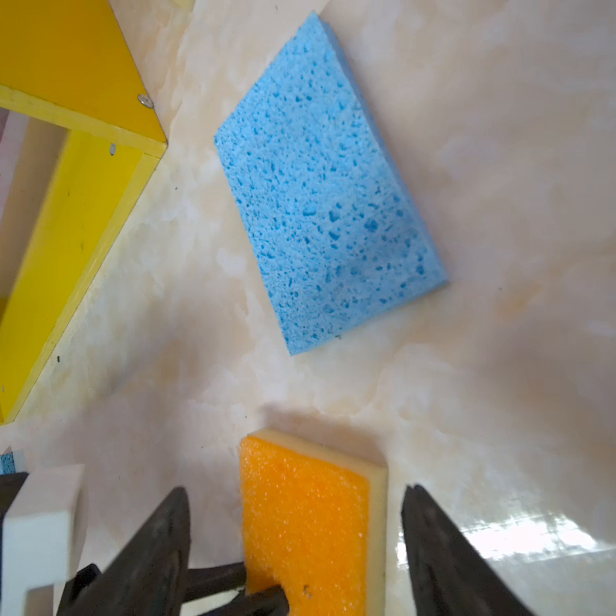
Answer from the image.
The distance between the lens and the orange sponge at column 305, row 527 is 15.0 cm.
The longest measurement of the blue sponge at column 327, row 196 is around 11.8 cm.
